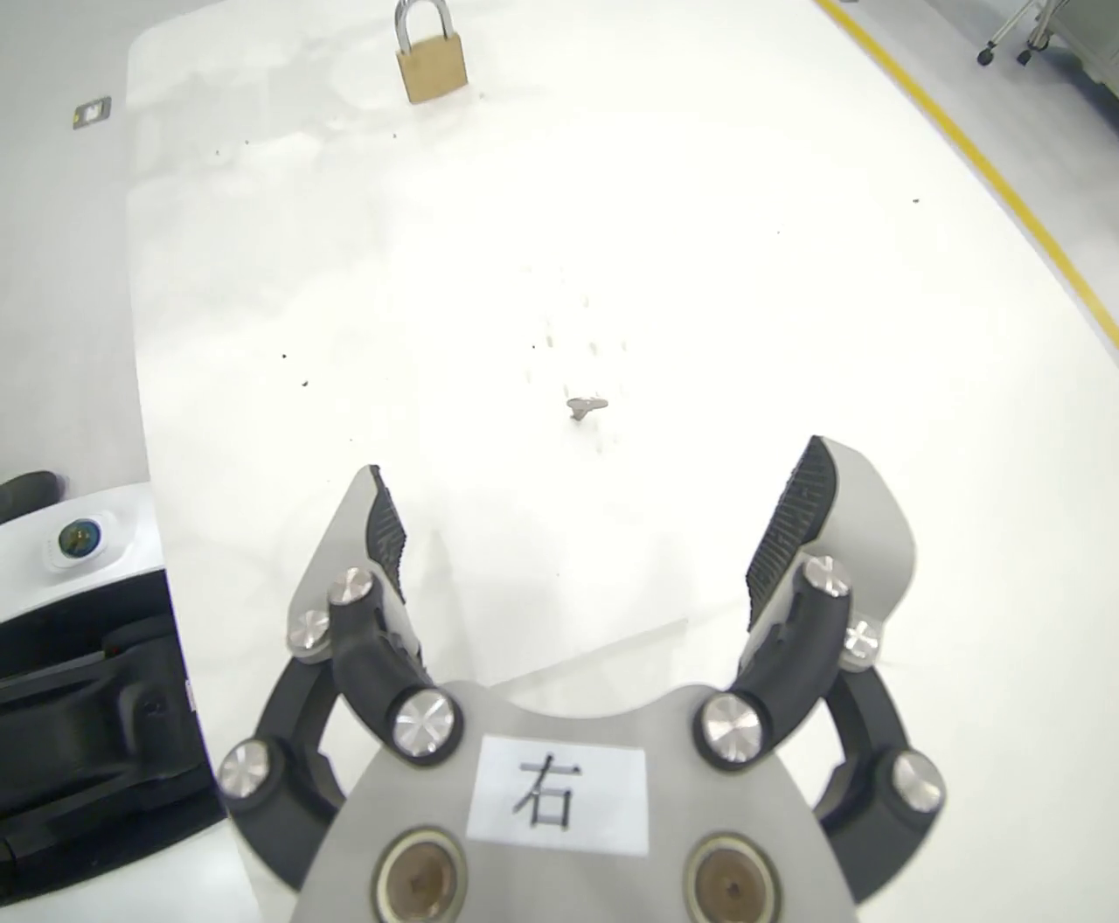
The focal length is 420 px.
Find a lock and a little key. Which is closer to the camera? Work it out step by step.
Lock: at (428, 66), depth ~ 28.4 cm
Little key: at (586, 405), depth ~ 22.6 cm
Compare the depths: 22.6 < 28.4
Answer: little key
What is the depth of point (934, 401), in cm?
23.8
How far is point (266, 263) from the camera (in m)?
0.26
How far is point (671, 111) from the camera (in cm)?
30.7
